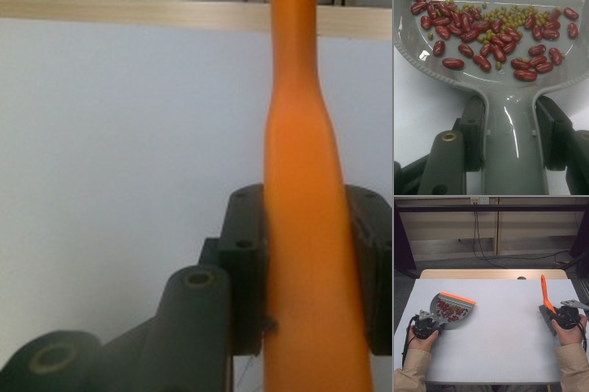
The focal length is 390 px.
> how far between the smooth orange brush handle at x=306, y=275 and point x=378, y=216
Answer in inches. Format: JSON
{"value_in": 0.8}
> how far between point x=264, y=260 and point x=35, y=31
Answer in inches. Format: JSON
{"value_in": 16.3}
> how far between point x=2, y=95 and point x=311, y=189
Answer in inches. Format: JSON
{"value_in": 12.5}
